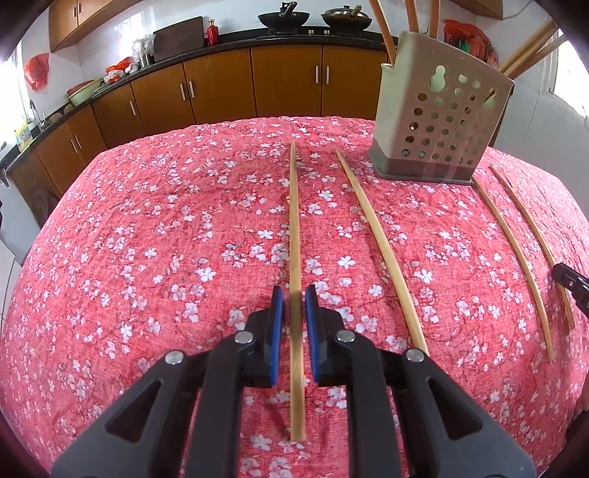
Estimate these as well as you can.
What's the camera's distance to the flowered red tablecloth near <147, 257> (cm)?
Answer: 14
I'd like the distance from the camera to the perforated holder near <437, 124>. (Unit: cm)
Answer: 14
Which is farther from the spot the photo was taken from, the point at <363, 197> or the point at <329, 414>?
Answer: point at <363, 197>
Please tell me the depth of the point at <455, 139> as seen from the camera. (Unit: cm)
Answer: 15
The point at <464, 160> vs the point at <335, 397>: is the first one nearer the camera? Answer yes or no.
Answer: No
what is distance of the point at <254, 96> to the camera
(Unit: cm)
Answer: 102
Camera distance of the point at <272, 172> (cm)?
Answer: 20
